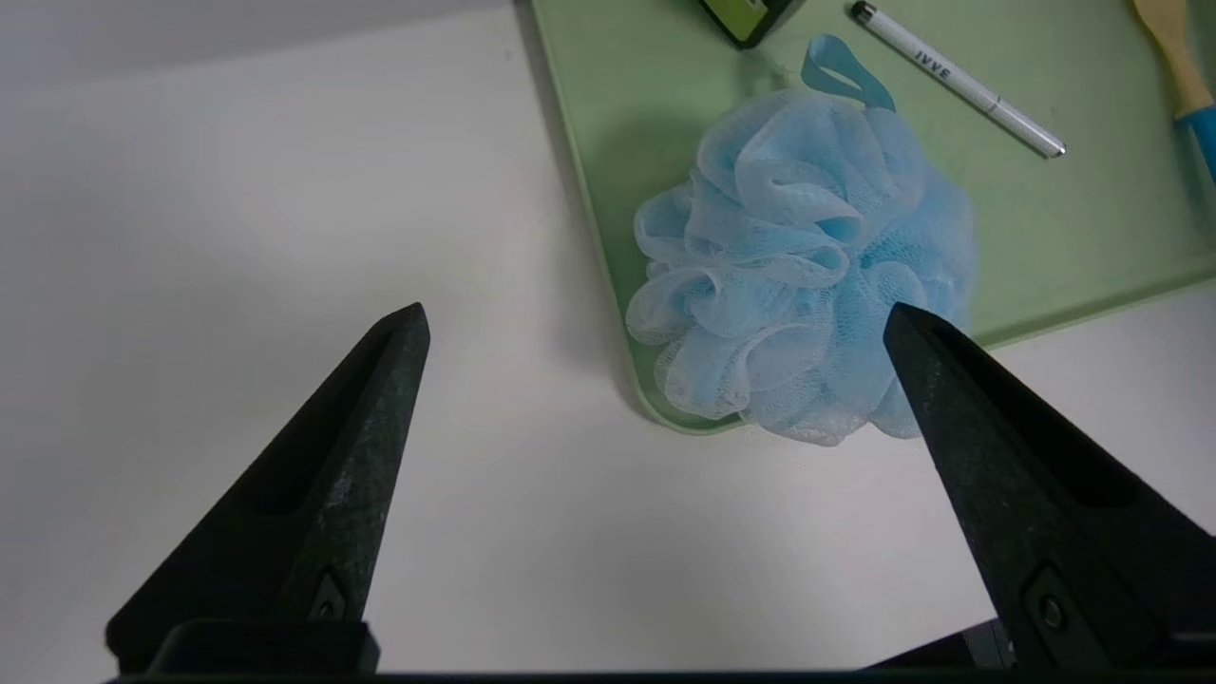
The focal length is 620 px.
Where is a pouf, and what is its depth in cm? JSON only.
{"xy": [799, 256], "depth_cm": 20.3}
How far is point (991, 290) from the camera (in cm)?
32.7
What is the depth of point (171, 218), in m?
0.273
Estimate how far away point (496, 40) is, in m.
0.295
